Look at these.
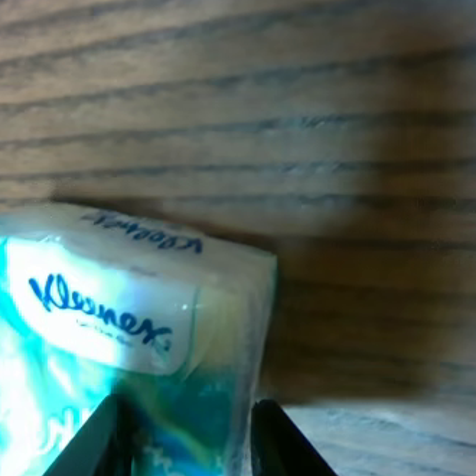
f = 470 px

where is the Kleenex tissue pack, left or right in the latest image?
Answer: Left.
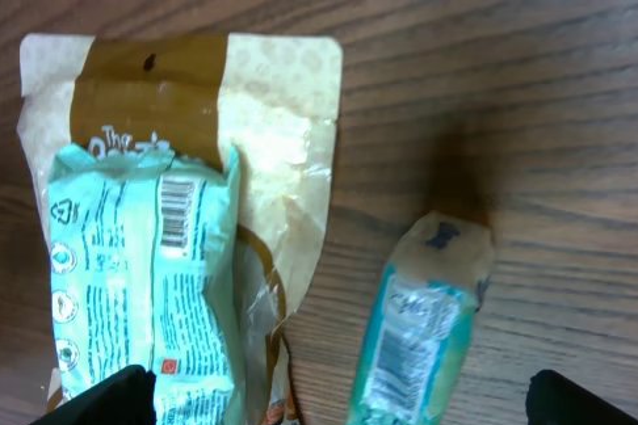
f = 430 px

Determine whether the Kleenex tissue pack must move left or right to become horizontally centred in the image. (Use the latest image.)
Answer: Left.
